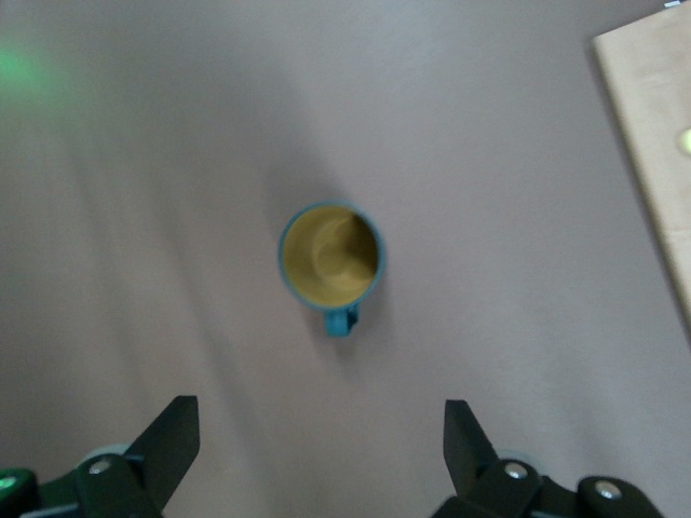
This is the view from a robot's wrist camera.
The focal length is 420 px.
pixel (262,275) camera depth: 42.5 cm
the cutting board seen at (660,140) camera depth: 35.5 cm
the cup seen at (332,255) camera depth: 40.9 cm
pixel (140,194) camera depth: 44.2 cm
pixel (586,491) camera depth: 9.6 cm
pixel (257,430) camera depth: 43.2 cm
